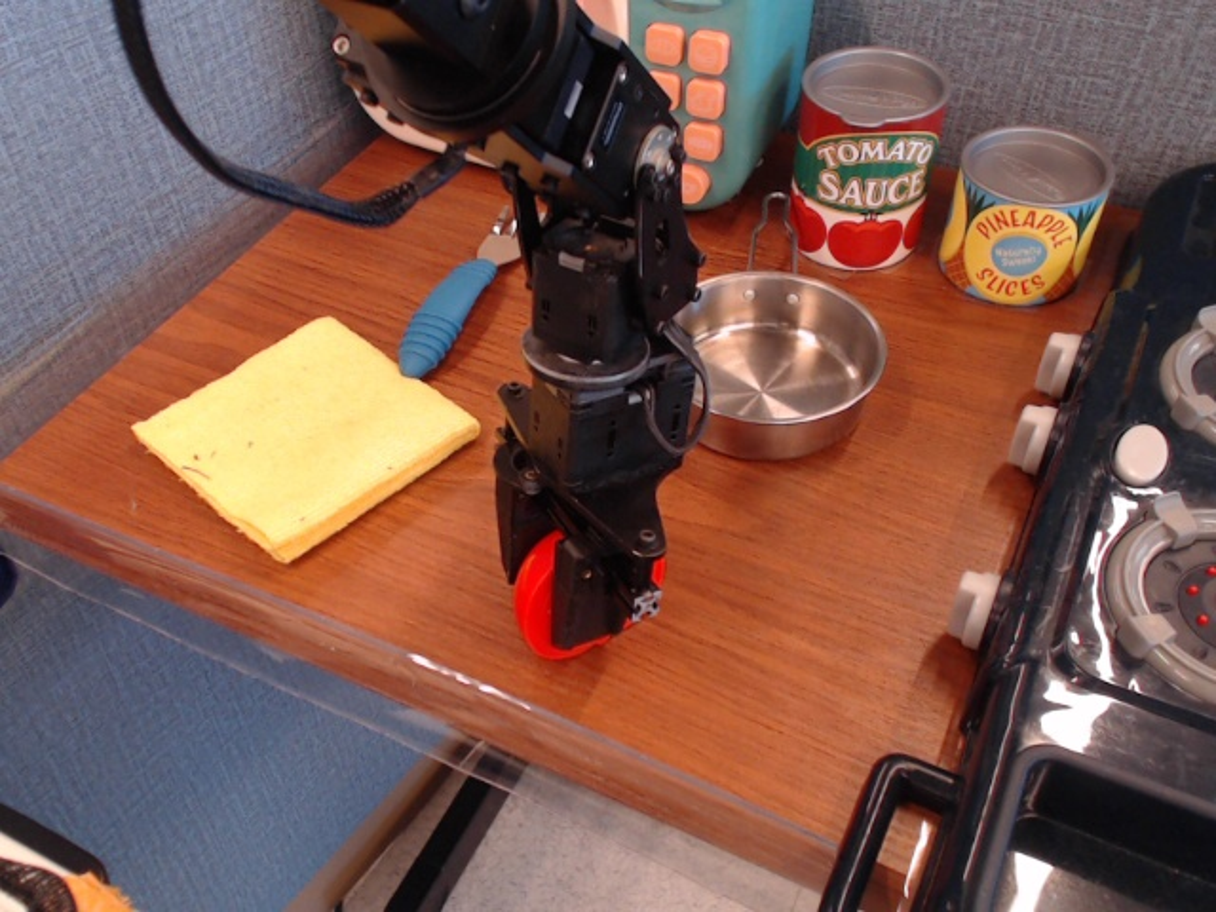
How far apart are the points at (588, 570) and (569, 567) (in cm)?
1.0
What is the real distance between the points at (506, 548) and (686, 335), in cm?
10.9
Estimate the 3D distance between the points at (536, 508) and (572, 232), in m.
0.113
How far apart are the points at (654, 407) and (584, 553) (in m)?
0.051
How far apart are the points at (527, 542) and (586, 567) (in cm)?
6.0
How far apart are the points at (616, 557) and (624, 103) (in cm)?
14.7
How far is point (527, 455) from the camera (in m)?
0.404
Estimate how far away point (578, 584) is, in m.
0.369
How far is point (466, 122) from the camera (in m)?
0.238
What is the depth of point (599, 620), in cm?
39.6
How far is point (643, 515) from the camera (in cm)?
36.0
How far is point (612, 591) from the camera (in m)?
0.370
